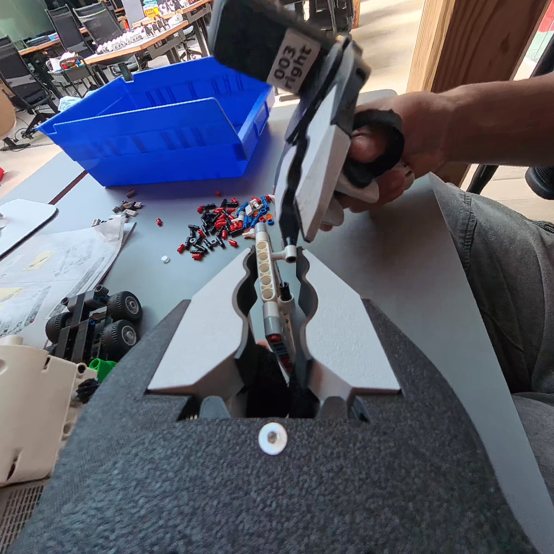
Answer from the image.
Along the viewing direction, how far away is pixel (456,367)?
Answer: 15.4 cm.
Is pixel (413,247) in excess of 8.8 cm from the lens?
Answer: Yes.
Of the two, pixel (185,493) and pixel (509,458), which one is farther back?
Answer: Pixel (509,458).
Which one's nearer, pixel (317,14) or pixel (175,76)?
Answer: Pixel (175,76).
